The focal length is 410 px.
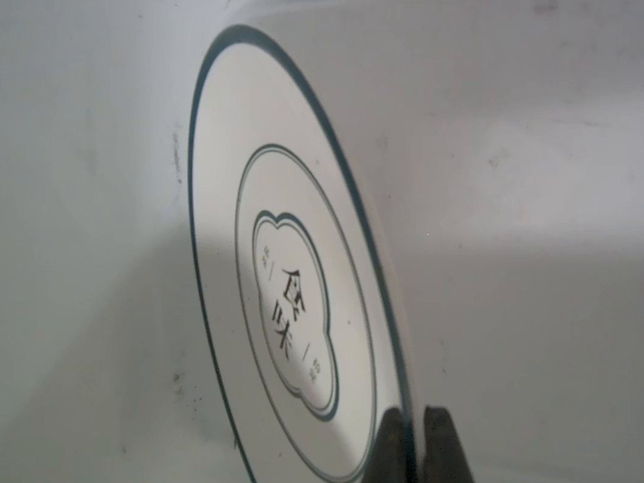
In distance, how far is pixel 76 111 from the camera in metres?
0.207

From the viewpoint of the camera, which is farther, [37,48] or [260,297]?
[37,48]

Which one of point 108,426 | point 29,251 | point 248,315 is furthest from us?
point 108,426

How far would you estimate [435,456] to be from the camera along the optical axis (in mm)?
75

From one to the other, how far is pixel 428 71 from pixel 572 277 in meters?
0.099

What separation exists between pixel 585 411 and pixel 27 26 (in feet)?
0.894

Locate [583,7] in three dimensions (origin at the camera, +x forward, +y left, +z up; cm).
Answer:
(13.1, -9.9, 8.4)

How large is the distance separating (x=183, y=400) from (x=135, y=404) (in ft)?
0.071

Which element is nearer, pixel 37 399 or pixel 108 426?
pixel 37 399

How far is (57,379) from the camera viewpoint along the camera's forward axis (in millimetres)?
210

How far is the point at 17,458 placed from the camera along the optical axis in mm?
199

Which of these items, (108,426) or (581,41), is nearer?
(581,41)

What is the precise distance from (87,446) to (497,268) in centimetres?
19.9

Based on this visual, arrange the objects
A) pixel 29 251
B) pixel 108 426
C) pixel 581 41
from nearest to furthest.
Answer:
1. pixel 581 41
2. pixel 29 251
3. pixel 108 426

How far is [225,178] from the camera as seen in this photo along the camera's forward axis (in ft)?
0.560

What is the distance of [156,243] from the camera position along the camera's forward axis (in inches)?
9.24

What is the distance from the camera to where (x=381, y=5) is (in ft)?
0.545

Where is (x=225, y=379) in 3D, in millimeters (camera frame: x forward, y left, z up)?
(207, 40, -57)

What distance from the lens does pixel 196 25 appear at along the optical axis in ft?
0.693

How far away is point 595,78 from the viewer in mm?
133

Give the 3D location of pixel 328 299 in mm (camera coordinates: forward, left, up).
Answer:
(137, -4, -17)

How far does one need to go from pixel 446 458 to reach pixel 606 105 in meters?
0.134
